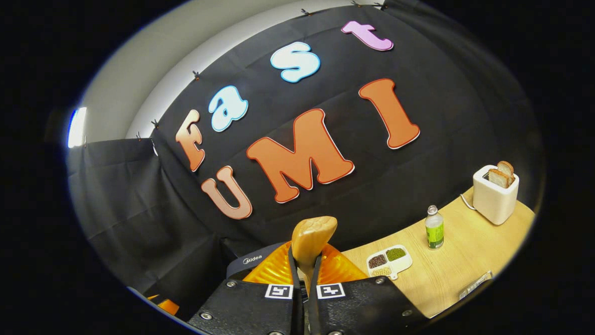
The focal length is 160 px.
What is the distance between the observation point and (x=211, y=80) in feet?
2.15

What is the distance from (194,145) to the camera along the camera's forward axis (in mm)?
744

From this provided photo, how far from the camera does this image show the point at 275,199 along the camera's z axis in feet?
2.23

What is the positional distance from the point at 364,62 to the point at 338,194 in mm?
630

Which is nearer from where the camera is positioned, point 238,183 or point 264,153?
point 264,153

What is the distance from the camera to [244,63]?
1.954 ft

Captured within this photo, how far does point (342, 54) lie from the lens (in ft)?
1.60

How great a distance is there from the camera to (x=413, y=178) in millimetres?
522

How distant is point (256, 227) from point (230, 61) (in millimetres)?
1030

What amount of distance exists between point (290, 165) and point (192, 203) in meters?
0.75

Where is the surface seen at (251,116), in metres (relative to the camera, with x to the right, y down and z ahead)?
(-0.195, -0.244, 0.632)

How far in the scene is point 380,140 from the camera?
1.743 feet

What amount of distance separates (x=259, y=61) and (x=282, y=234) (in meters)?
0.97

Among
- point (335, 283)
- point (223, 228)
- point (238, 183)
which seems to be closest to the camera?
point (335, 283)

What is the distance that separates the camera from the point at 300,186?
0.64 metres

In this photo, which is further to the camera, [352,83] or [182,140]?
[182,140]

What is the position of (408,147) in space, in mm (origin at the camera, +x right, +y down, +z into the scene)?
(427, -89, 507)

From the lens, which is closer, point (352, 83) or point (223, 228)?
point (352, 83)

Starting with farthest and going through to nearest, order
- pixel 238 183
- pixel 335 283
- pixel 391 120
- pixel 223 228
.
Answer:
pixel 223 228
pixel 238 183
pixel 391 120
pixel 335 283

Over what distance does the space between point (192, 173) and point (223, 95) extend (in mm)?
527

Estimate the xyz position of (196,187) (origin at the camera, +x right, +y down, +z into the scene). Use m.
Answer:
(-0.630, 0.136, 0.844)

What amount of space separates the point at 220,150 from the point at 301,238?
71.9 centimetres

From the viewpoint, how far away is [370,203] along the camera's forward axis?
58.6 cm
